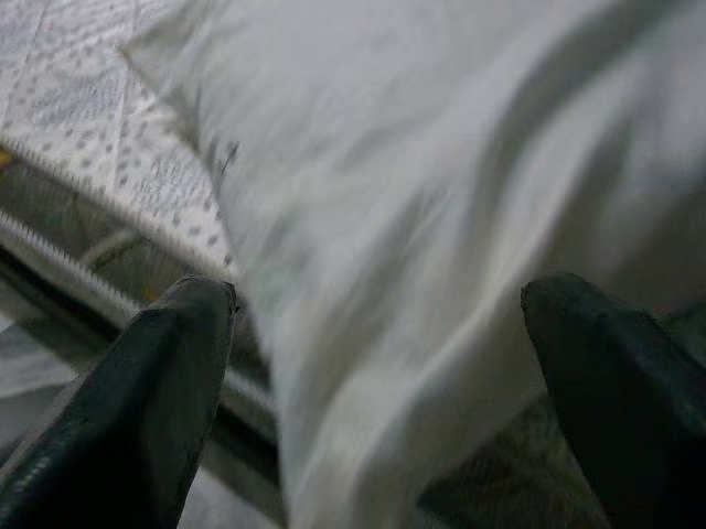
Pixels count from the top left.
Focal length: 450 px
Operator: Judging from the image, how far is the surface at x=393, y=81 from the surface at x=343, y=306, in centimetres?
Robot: ~9.5 centimetres
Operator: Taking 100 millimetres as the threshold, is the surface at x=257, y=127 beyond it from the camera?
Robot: yes
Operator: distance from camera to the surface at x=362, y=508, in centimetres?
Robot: ~10.9 centimetres
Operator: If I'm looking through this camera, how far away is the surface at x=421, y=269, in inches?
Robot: ~5.0 inches
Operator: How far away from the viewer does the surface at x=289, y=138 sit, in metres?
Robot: ~0.187 metres
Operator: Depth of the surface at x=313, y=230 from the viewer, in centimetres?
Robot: ~15.7 centimetres
